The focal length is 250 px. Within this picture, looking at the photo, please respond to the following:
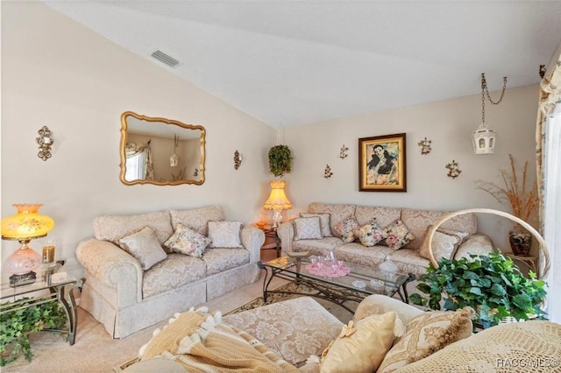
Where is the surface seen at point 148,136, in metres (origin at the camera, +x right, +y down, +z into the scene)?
(-1.68, -0.64, 3.13)

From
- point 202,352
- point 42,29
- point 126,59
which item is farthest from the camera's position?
point 126,59

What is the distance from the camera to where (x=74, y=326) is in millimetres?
1965

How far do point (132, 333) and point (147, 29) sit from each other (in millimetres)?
2929

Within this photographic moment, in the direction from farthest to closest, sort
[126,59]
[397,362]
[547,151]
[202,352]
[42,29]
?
1. [126,59]
2. [42,29]
3. [547,151]
4. [202,352]
5. [397,362]

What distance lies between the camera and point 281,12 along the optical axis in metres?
2.07

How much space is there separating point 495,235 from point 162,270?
3.70m

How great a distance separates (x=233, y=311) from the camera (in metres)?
2.45

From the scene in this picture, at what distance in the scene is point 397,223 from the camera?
3.22 metres

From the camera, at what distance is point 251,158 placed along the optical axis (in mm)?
4355

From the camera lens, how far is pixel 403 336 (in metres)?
0.82

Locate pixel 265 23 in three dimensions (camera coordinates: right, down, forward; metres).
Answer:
(-0.14, -1.49, 2.23)

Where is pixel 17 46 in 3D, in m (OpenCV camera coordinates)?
(-2.39, -1.27, 2.24)

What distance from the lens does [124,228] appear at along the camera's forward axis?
8.59 ft

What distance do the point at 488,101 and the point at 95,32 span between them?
4.53 meters

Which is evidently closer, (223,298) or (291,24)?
(291,24)

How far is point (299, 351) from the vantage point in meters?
1.21

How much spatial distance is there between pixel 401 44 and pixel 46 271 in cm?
360

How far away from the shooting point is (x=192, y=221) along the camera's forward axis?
3215 millimetres

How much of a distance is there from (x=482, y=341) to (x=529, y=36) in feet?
8.32

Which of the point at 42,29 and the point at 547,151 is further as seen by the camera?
the point at 42,29

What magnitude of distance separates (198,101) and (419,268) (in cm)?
353

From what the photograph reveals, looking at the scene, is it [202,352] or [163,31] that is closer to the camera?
[202,352]
